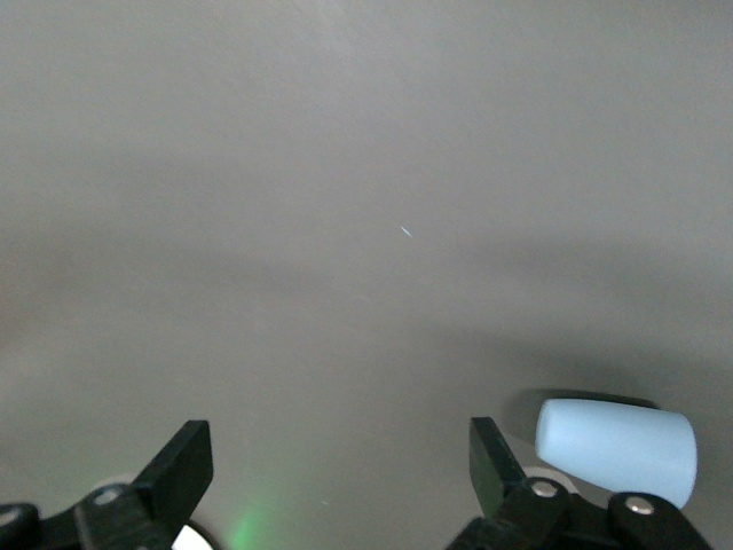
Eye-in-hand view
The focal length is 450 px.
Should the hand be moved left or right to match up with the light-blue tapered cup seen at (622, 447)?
right

